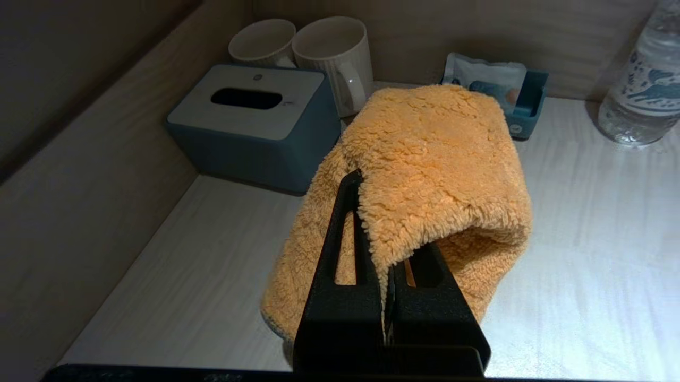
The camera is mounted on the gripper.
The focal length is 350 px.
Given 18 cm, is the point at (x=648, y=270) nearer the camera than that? no
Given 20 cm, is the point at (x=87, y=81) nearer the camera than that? no
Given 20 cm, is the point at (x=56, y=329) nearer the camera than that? no
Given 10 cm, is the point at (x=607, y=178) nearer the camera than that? no
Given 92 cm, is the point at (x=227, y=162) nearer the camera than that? yes
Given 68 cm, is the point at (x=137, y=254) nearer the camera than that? yes
